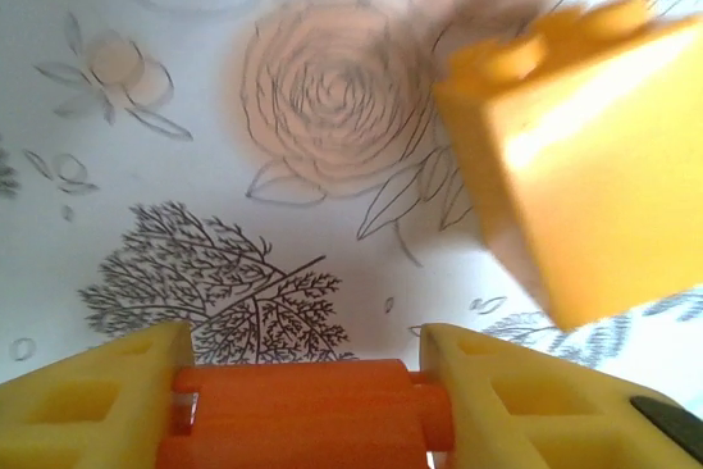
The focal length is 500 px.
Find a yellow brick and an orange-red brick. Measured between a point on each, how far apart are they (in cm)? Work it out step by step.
Yellow brick: pixel (581, 171), depth ≈ 7.0 cm
Orange-red brick: pixel (293, 427), depth ≈ 7.0 cm
Difference across the image ≈ 5.4 cm
Depth difference = 7.0 − 7.0 = 0.0 cm
Straight-line distance = √(difference across the image² + depth difference²) = √(5.4² + 0.0²) = 5.4 cm
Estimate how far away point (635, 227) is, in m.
0.072
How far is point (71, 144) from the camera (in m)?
0.102
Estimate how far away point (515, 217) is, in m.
0.075
